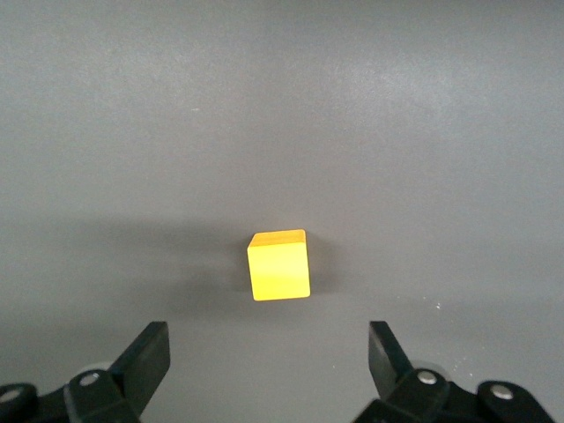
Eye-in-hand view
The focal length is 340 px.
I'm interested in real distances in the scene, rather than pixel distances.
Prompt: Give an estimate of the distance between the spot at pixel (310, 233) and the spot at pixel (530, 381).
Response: 283 mm

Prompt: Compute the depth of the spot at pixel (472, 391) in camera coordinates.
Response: 348 mm

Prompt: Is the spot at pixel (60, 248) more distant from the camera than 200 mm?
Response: Yes

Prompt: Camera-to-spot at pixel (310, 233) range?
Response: 336 mm

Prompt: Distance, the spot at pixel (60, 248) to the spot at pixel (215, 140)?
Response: 198 mm

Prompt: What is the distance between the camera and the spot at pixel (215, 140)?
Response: 323 mm

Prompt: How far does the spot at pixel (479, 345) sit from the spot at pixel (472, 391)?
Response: 47 mm

